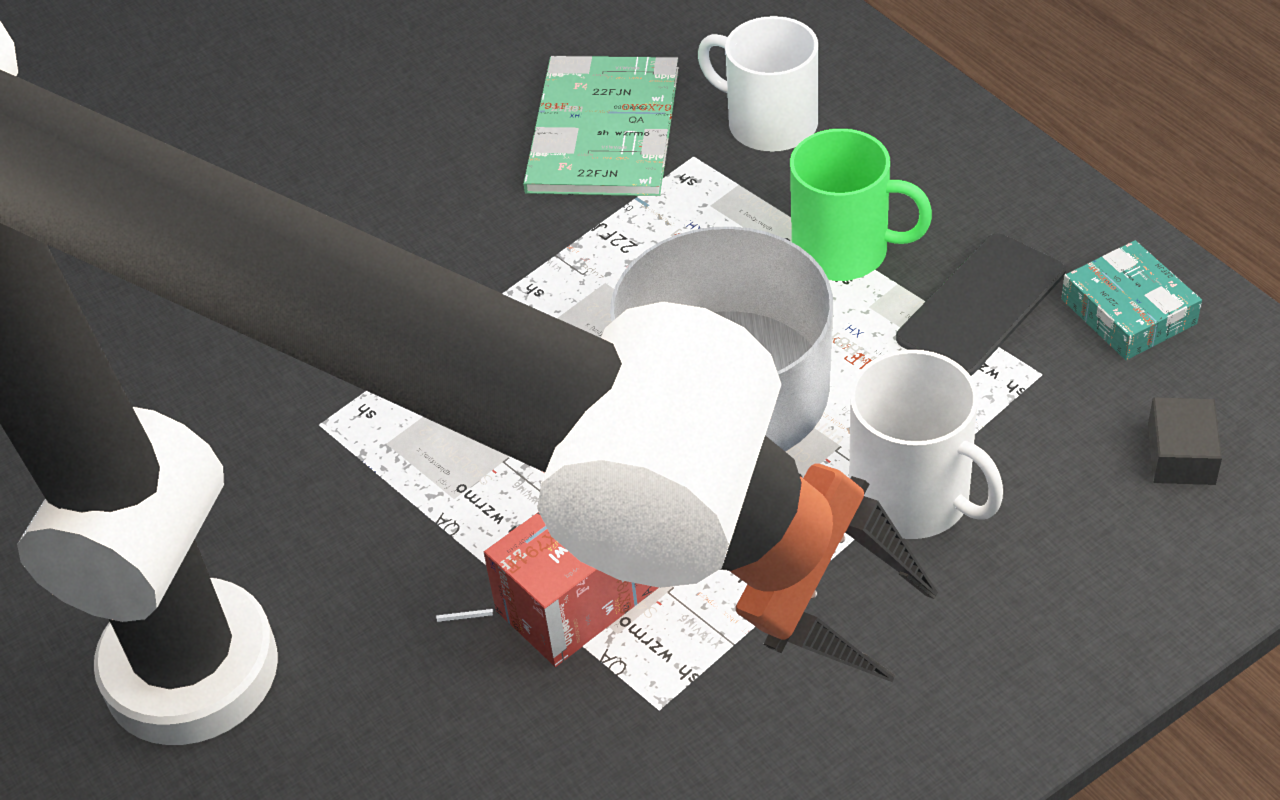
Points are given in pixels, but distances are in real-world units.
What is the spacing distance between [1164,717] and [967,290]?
1.345 feet

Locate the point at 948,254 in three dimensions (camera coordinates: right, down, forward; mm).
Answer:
(259, -122, 1643)

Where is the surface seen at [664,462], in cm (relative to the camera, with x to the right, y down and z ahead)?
(1.1, 2.9, 90.2)

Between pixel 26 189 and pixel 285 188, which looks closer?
pixel 26 189

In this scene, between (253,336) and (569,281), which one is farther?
(569,281)

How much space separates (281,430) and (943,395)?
524 millimetres

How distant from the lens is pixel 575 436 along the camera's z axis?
925mm

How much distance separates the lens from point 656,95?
1785 millimetres

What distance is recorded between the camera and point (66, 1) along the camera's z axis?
6.443ft

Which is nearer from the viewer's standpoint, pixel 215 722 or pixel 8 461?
pixel 215 722

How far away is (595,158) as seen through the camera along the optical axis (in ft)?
5.690

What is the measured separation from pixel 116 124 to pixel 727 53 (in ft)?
2.625

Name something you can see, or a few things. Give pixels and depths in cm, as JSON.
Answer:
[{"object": "book", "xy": [603, 126], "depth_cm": 176.2}, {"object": "mug", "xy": [919, 469], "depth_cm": 138.9}]

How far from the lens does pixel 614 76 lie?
5.929ft

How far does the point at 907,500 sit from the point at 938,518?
36 millimetres

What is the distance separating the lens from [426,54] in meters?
1.868

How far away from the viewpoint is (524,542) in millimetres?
1379

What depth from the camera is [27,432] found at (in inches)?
45.91
